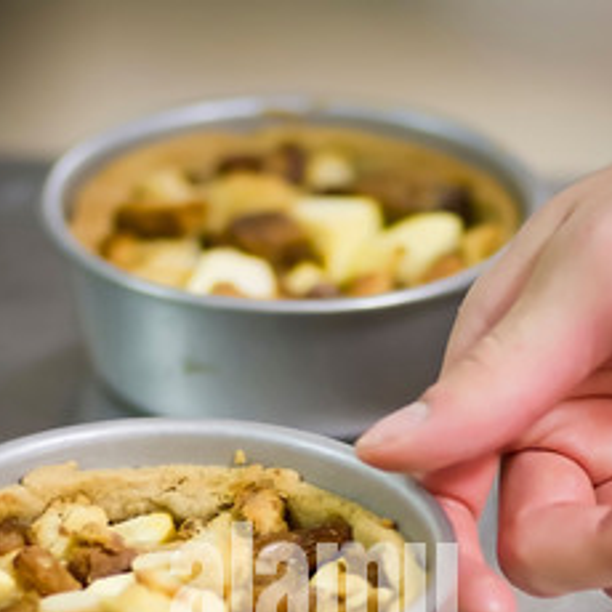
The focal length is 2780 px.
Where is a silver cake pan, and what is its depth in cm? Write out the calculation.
Location: (267, 336)
Edges: (81, 309), (538, 203)
Apparent span = √((538 − 81)² + (309 − 203)²) = 469 px
Physical span ≈ 10.9 cm
Distance = focal length × physical span ÷ apparent span = 2780 × 10.9 ÷ 469 = 64.6 cm
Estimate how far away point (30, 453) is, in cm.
57.8
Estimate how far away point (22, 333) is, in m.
0.70
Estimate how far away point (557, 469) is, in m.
0.60
